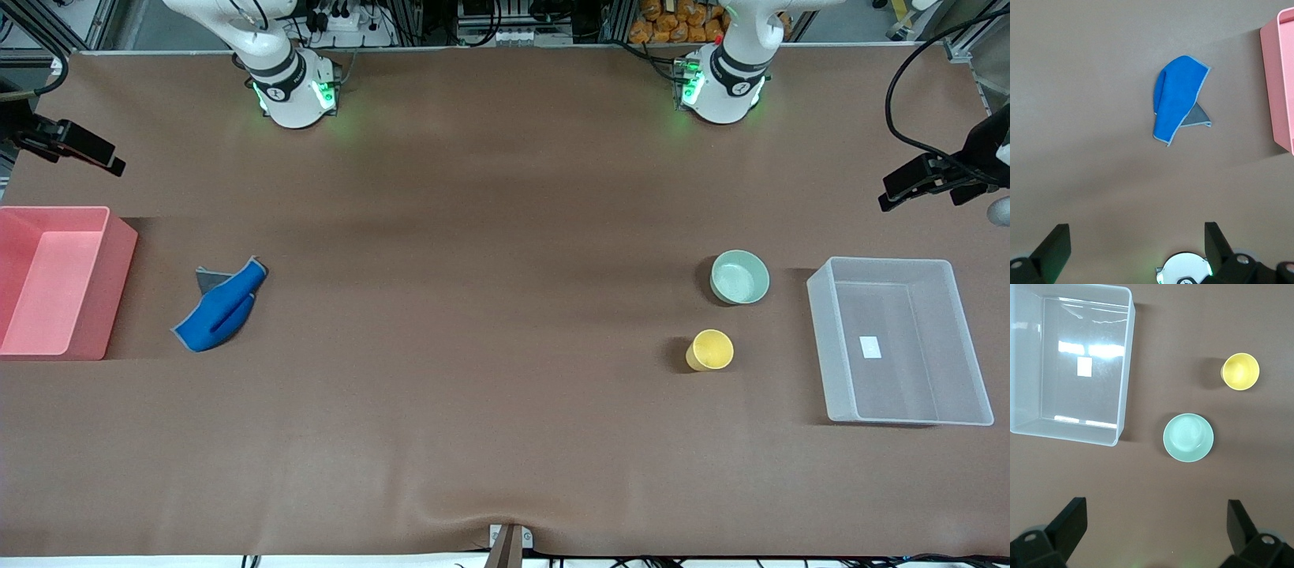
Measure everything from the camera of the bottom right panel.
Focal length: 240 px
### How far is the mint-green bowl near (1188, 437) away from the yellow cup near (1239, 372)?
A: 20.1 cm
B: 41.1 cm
A: 20.1 cm

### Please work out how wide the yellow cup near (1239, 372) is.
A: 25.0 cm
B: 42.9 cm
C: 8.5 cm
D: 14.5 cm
C: 8.5 cm

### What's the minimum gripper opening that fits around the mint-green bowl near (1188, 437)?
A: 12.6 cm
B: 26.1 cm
A: 12.6 cm

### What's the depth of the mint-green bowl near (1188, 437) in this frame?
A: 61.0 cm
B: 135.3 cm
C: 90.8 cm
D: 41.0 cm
A: 61.0 cm

